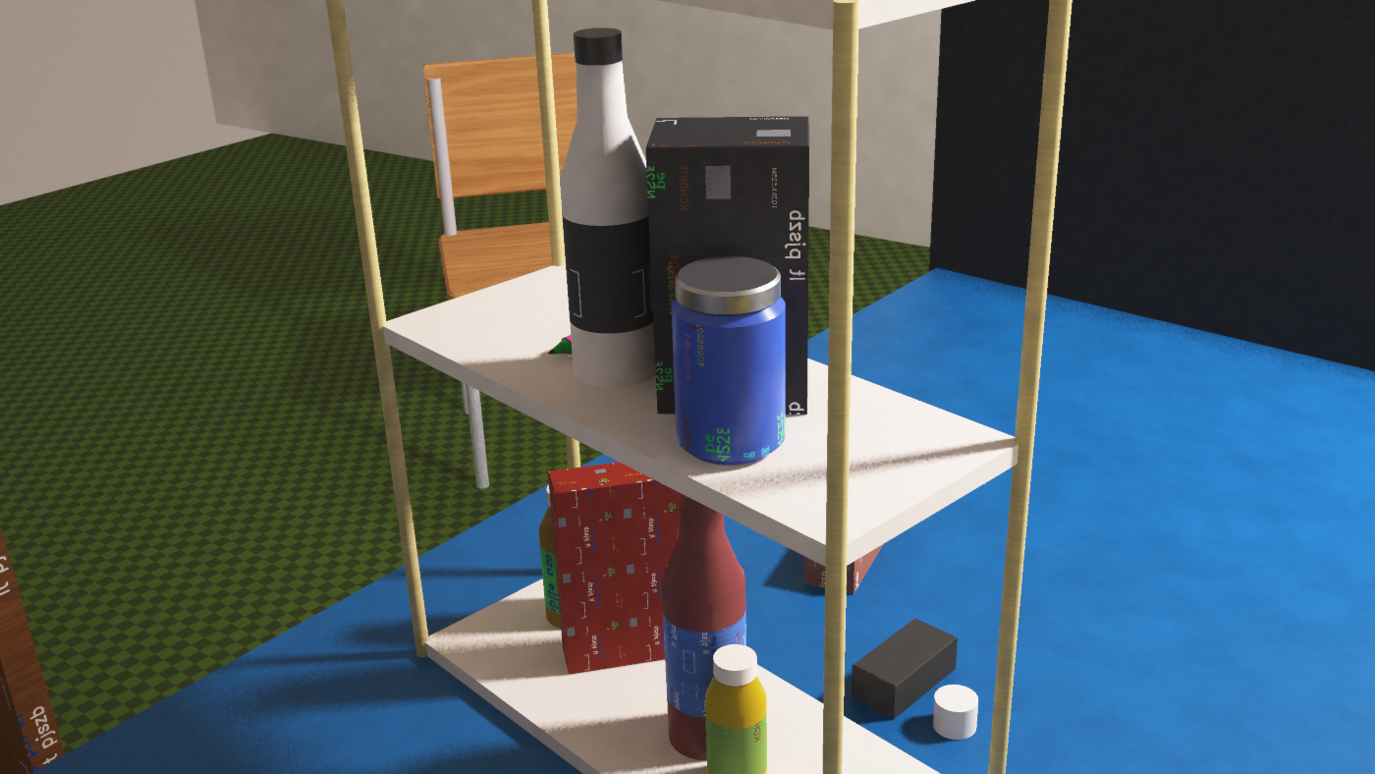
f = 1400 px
Question: What distance is there between the surface at [653, 728] and the block at [904, 668]?
[A] 20.2cm [B] 43.6cm
Answer: A

Question: Compute the depth of the cap at [955, 711] in camera coordinates.
[A] 71.0cm [B] 105.8cm
Answer: B

Question: I need to know: is the bottle at [606, 225] nearer the camera than the box at [611, 563] is?
[A] No [B] Yes
Answer: B

Question: So is the block at [904, 668] further from the camera than 300cm, would you say?
[A] Yes [B] No
Answer: B

Question: How far is the bottle at [606, 225] located from the box at [611, 563]?
[A] 16.0cm [B] 8.2cm [C] 31.5cm [D] 62.0cm
Answer: C

Question: From where this photo was taken, how far away is the surface at [653, 728]?
[A] 107.1cm [B] 67.8cm [C] 27.1cm [D] 42.9cm
Answer: A

